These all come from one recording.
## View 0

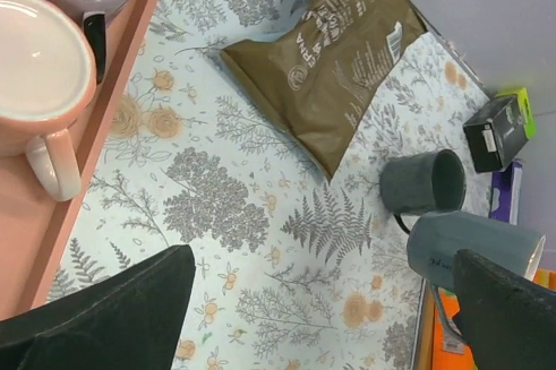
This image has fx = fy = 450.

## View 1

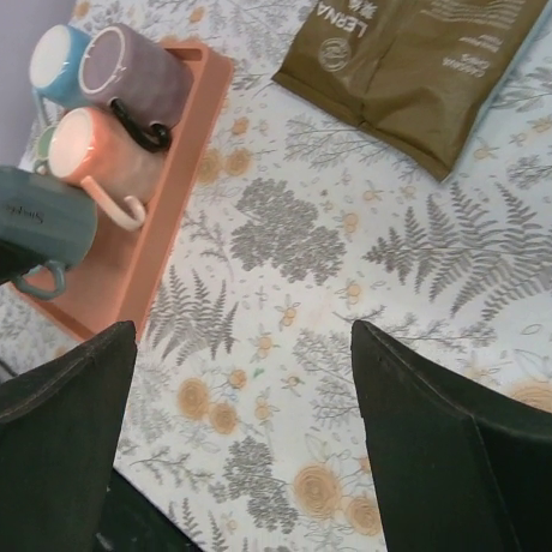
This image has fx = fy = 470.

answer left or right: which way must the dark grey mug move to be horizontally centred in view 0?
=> left
